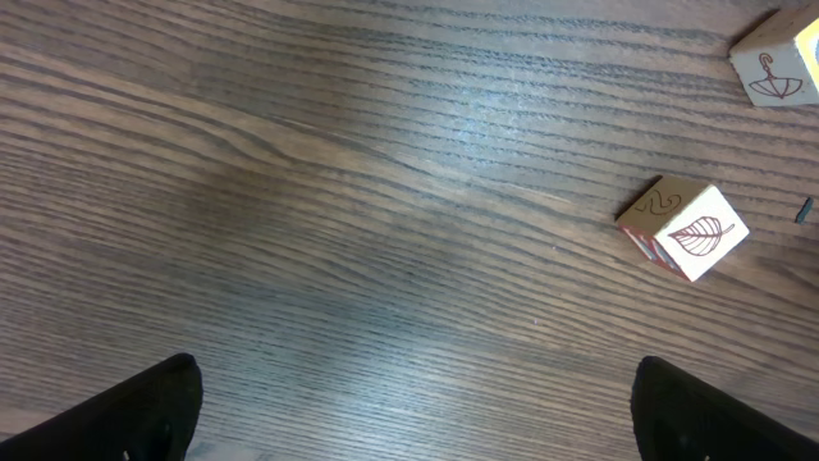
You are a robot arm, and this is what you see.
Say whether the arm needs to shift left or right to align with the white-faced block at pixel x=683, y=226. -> Right.
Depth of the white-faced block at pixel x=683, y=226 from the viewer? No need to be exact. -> 164 millimeters.
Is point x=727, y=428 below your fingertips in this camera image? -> Yes.
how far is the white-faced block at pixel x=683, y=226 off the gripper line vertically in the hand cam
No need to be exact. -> 2 millimeters up.
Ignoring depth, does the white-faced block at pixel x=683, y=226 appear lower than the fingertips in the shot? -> No.
